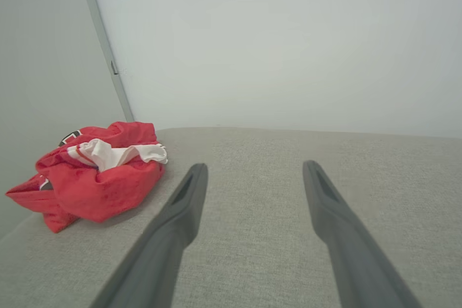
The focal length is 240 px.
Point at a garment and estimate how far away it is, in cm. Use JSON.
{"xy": [91, 178], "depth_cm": 26.3}
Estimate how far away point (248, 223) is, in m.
0.26
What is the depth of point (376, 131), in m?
0.64
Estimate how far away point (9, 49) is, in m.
0.43
